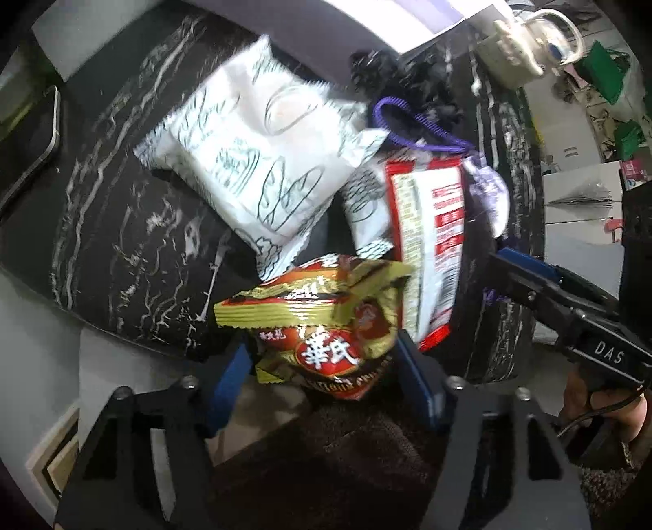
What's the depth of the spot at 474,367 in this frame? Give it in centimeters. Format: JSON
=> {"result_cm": 20.5}
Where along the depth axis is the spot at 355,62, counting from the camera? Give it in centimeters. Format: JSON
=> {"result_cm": 9.8}
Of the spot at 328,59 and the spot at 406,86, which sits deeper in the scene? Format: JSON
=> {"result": "spot at 328,59"}
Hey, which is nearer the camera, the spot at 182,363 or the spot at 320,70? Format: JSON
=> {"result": "spot at 182,363"}
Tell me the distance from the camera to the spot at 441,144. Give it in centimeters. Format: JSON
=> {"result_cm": 12.1}
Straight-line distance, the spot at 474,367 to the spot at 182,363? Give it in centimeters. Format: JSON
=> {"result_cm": 25.4}
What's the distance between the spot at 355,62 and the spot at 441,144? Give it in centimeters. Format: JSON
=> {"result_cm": 6.6}
